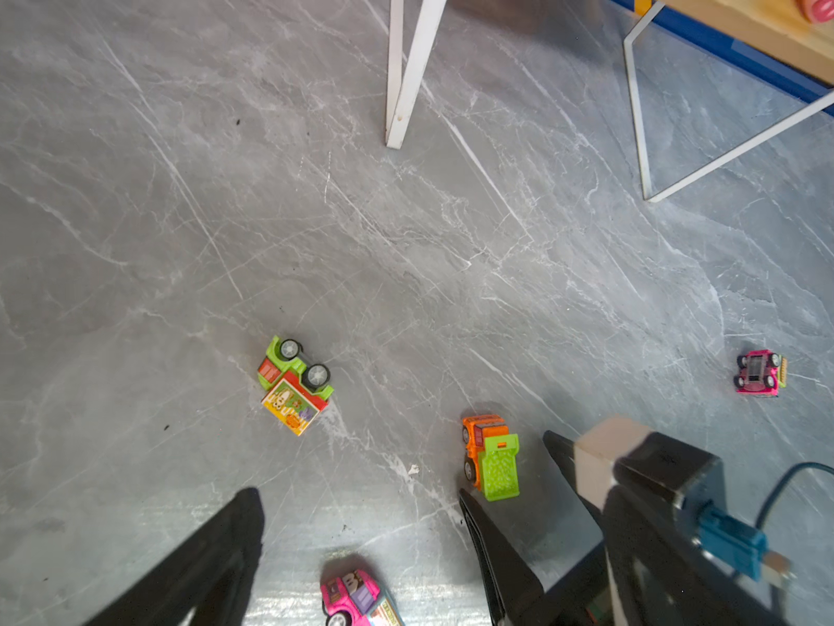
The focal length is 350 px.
how far ahead along the gripper direction is the pink toy car at pixel [762, 366]
Give it in cm. Digits only.
22.3
The gripper must shift which way to line up with the pink toy car at pixel [762, 366], left or right?
right
